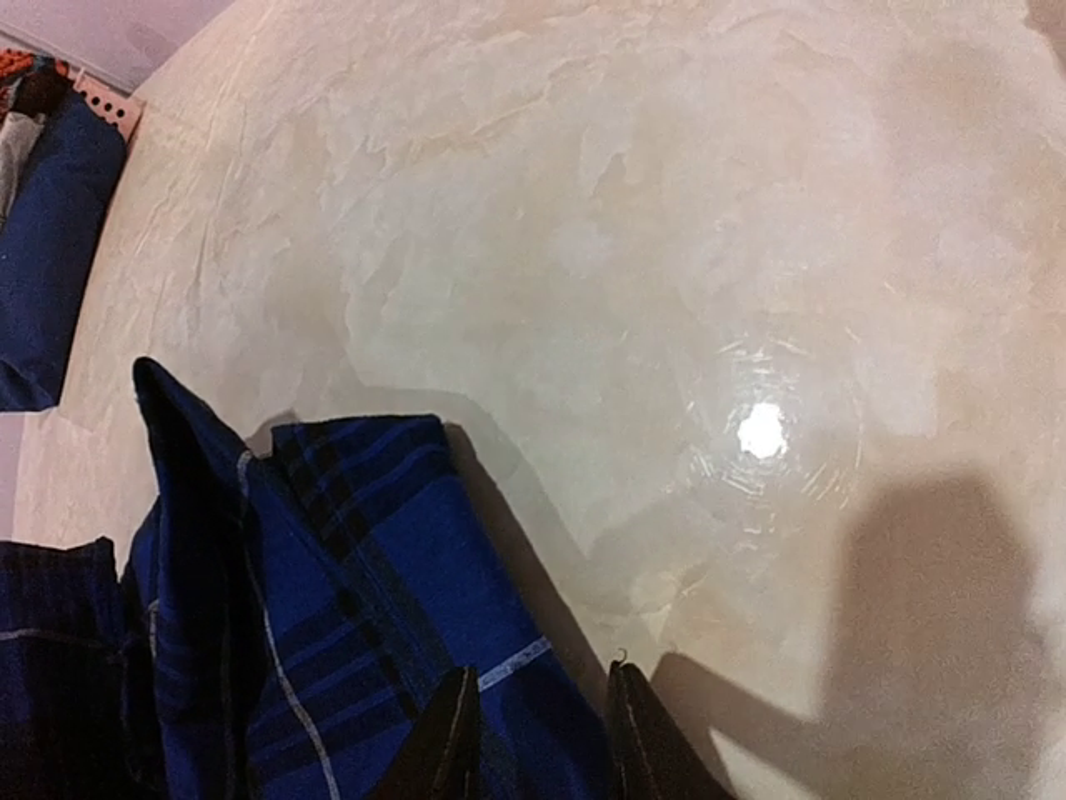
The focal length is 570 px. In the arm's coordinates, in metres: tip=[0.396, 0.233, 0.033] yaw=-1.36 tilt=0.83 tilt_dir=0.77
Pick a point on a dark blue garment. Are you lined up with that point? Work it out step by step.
Dark blue garment: at (308, 584)
Where the gripper would land if lowered straight down: (576, 675)
Error right in the picture ~ -0.081 m
Error up in the picture ~ 0.014 m
Picture right, in the arm's axes = (cos(yaw), sin(yaw)) = (cos(-1.36), sin(-1.36)) = (0.209, -0.978)
Picture up, in the arm's axes = (-sin(yaw), cos(yaw)) = (0.978, 0.209)
Move = error right * picture right + error up * picture up = -0.081 * (0.209, -0.978) + 0.014 * (0.978, 0.209) = (-0.003, 0.082) m
New position = tip + move = (0.396, 0.233) + (-0.003, 0.082) = (0.393, 0.315) m
Length of the move = sqrt((-0.003)**2 + 0.082**2) = 0.082 m
Lined up (within 0.02 m)? 0.082 >= 0.02, so no
